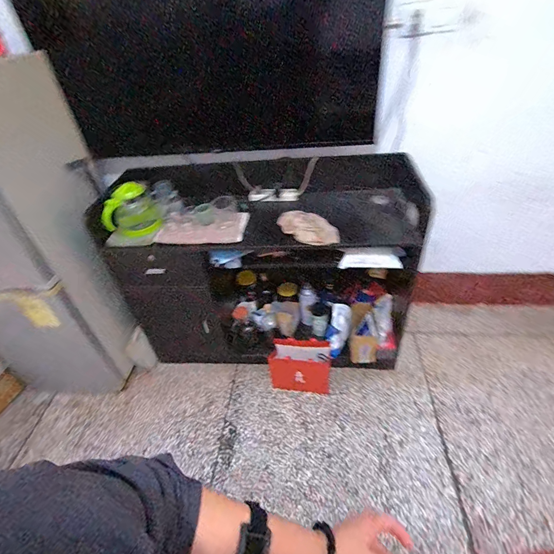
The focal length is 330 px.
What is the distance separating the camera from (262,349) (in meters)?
1.691

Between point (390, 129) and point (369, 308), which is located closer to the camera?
point (390, 129)

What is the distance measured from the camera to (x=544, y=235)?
1661mm

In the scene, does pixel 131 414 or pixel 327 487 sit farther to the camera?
pixel 131 414

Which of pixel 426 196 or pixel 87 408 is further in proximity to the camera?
pixel 87 408

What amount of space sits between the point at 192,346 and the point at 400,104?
1.451m

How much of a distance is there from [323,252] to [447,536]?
114.4 cm

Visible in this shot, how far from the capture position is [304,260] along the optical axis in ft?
5.415

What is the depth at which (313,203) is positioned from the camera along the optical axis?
1401mm

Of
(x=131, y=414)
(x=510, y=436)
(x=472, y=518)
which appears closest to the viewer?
(x=472, y=518)

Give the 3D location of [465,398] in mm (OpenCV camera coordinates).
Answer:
(844, 538, 1511)

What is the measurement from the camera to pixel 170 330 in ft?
5.598

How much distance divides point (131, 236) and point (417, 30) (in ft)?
4.118

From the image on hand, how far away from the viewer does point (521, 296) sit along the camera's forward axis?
73.28 inches

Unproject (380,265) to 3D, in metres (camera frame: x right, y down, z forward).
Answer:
(0.386, -0.044, 1.235)

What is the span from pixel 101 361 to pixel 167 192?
3.146ft

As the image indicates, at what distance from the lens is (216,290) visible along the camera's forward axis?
1693mm

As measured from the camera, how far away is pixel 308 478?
4.313 feet

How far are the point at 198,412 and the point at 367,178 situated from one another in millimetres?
1283

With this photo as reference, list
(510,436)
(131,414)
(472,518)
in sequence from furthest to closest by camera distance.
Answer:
(131,414) → (510,436) → (472,518)

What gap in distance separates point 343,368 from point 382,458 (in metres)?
0.421

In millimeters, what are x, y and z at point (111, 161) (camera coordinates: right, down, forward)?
(-682, -475, 1313)

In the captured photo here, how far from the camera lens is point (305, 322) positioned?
169.9 centimetres
